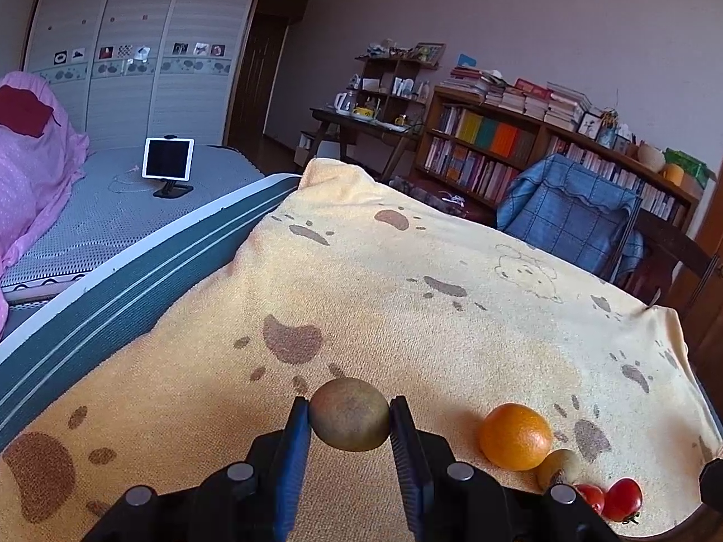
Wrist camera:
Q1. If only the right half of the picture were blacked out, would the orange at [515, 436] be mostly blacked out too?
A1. Yes.

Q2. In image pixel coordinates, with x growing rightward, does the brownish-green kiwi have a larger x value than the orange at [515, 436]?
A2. No.

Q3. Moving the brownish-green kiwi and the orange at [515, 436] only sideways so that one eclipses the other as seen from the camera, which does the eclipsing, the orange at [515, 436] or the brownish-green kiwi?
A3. The brownish-green kiwi.

